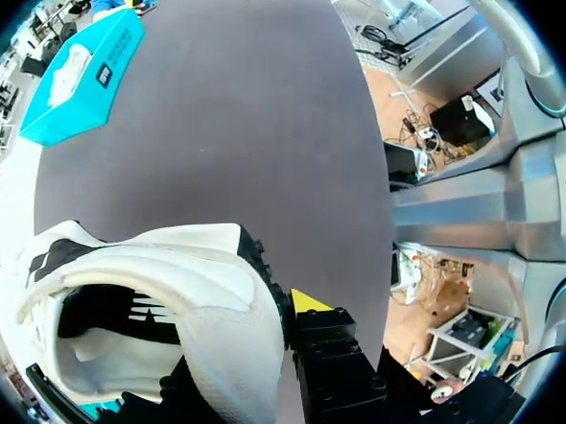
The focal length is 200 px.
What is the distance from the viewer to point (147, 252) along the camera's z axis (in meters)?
0.070

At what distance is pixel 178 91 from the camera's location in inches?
13.38

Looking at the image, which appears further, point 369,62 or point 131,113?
point 369,62

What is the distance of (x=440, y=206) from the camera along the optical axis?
49.4 centimetres

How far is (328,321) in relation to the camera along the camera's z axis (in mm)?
76

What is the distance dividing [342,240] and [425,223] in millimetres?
412

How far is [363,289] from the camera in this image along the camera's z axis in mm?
378

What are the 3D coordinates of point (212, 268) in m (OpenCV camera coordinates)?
(-0.029, 0.023, 0.077)

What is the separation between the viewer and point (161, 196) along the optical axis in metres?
0.323

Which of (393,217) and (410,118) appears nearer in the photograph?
(393,217)

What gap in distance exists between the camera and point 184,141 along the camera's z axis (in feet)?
1.106

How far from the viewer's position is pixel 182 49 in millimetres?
346

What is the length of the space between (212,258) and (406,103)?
2.027 m

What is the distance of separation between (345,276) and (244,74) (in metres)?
0.478

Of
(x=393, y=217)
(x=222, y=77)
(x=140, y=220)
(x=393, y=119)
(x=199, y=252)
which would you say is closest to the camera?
(x=199, y=252)

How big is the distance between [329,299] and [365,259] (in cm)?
10.8

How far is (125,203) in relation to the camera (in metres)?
0.307

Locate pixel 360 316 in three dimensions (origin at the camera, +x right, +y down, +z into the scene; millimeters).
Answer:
(169, 223, 374)

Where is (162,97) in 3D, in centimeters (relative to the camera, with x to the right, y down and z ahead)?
(-25.8, -25.1, 33.2)

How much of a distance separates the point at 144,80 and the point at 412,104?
2014 mm

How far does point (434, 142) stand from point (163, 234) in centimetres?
204.9

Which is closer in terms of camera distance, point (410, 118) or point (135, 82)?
point (135, 82)

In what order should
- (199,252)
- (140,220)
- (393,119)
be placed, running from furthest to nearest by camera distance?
(393,119)
(140,220)
(199,252)
